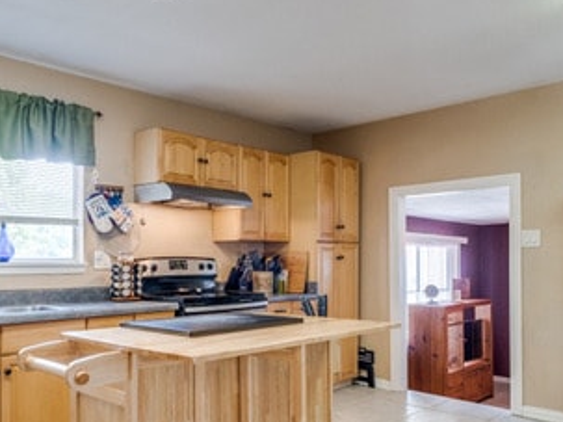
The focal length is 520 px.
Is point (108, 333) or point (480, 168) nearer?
point (108, 333)

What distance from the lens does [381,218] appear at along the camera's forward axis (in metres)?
4.99

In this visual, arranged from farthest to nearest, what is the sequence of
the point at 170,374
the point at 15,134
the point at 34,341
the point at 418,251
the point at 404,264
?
the point at 418,251, the point at 404,264, the point at 15,134, the point at 34,341, the point at 170,374

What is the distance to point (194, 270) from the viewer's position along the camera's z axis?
4.00m

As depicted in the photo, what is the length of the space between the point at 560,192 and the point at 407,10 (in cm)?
198

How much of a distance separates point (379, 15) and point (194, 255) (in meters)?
2.40

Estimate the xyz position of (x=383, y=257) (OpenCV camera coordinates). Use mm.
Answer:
(958, 463, 4941)

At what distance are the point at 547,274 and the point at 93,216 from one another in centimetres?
338

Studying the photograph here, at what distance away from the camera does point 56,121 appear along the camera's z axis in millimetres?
3493

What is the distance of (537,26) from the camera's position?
312 centimetres

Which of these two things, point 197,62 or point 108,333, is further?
point 197,62

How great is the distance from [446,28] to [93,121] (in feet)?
7.89

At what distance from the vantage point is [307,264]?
4.64 meters

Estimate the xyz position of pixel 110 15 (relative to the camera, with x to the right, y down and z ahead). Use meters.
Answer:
(-0.93, -1.03, 2.86)

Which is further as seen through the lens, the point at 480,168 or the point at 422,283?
the point at 422,283

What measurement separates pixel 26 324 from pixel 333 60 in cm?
250

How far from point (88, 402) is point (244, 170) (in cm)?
291

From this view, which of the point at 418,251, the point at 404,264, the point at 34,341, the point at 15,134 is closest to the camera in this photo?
the point at 34,341

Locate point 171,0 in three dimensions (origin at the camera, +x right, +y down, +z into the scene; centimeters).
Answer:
(-56, -105, 273)

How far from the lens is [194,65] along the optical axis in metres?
3.62

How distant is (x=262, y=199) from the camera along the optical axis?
4641mm

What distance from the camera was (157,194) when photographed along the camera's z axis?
3688mm

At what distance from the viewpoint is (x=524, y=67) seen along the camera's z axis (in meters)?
3.76
